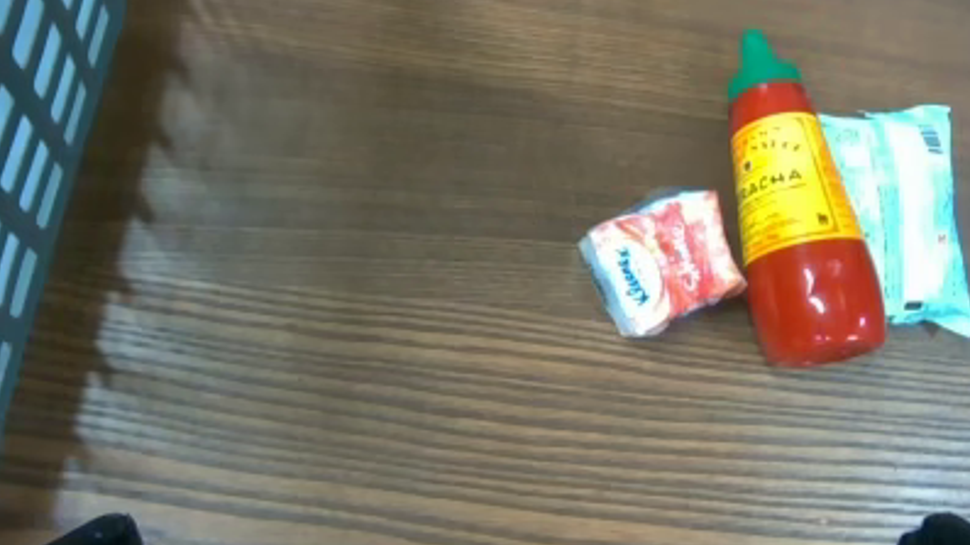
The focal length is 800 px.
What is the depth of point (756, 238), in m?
0.382
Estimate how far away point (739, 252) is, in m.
0.414
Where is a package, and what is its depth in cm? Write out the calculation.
Location: (660, 260)
Edges: (601, 290), (723, 235)
Span in the image = sqrt((723 - 601)^2 + (290 - 235)^2) = 134 px
Real span ≈ 6.6 cm
Depth = focal length * real span / span in the image = 800 * 6.6 / 134 = 39.4 cm
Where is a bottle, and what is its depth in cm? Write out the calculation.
Location: (817, 306)
Edges: (738, 209), (842, 183)
Span in the image = sqrt((842 - 738)^2 + (209 - 183)^2) = 107 px
Real span ≈ 5.0 cm
Depth = focal length * real span / span in the image = 800 * 5.0 / 107 = 37.4 cm
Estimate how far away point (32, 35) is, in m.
0.264
